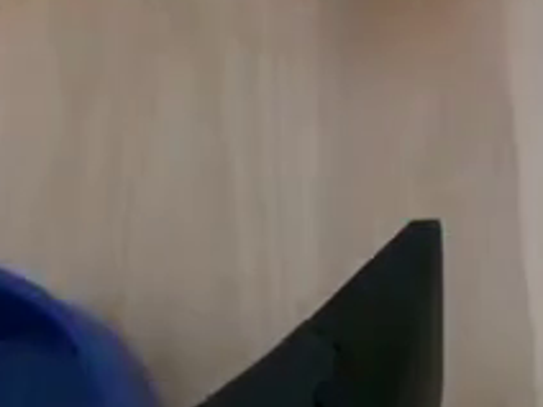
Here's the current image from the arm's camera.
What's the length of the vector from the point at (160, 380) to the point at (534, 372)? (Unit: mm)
Around 81 mm, point to point.

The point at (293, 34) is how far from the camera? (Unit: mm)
206 mm, roughly.

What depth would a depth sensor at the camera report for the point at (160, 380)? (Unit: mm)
I'd say 192 mm.

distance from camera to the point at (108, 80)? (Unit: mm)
212 mm.

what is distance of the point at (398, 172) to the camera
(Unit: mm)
Depth: 193 mm.

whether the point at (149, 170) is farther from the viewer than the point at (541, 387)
yep

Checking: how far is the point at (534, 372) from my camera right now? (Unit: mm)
The camera is 177 mm from the point at (534, 372).

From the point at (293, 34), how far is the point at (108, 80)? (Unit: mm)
Somewhere around 46 mm.

